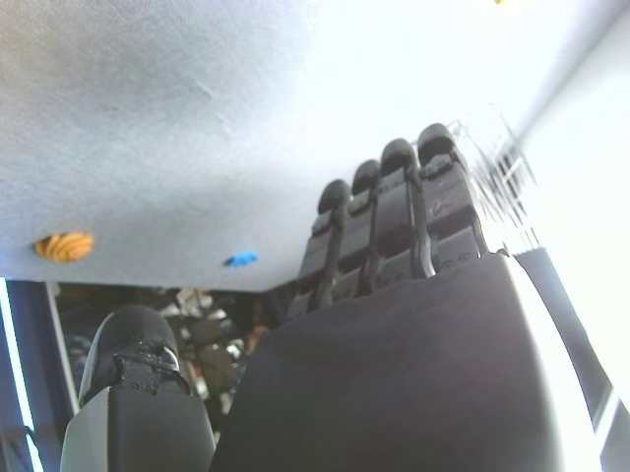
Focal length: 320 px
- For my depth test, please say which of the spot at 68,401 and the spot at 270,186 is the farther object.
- The spot at 68,401.
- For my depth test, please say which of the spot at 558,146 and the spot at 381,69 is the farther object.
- The spot at 558,146.
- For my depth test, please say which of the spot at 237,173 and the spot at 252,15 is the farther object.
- The spot at 237,173.
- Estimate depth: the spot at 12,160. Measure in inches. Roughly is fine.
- Around 7 inches.
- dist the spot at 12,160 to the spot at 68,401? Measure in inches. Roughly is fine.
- Around 20 inches.
